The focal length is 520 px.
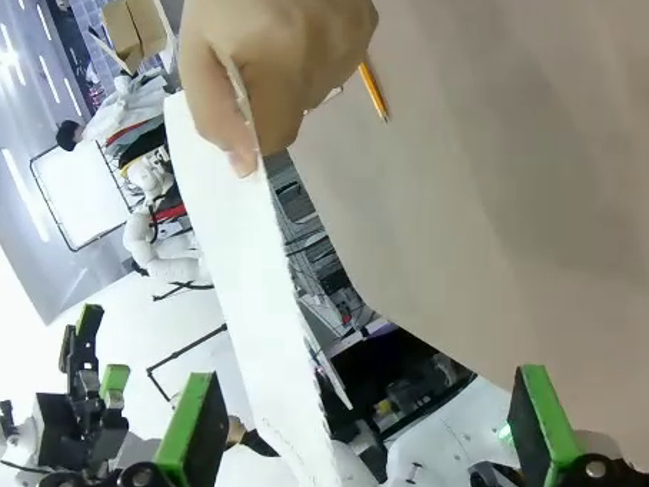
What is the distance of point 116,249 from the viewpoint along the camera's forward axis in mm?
4968

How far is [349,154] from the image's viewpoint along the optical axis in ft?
1.90

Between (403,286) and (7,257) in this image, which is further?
(7,257)

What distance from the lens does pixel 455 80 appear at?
322mm

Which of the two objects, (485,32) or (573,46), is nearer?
(573,46)

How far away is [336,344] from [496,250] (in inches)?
88.82

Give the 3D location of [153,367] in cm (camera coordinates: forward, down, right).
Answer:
(356.3, 89.4, -124.9)

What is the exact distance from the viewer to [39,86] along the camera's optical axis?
15.916 ft

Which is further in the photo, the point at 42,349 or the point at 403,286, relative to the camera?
the point at 42,349

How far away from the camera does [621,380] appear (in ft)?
1.01

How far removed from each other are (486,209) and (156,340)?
3.72m

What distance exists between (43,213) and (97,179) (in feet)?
2.25

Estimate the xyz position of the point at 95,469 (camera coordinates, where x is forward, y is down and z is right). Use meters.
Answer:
(0.460, 0.228, -0.238)

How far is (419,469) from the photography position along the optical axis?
2.377 ft

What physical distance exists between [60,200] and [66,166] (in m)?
0.32

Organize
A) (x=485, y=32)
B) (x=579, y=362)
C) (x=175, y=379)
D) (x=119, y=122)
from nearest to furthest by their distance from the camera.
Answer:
(x=485, y=32), (x=579, y=362), (x=175, y=379), (x=119, y=122)

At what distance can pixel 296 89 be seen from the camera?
0.711 ft

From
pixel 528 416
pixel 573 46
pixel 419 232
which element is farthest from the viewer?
pixel 419 232

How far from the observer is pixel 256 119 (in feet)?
0.70

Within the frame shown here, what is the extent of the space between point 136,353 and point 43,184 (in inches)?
76.32

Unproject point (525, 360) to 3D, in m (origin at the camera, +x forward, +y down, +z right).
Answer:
(0.434, 0.106, 0.179)

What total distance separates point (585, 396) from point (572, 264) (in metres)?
0.13

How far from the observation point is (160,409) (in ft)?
11.70
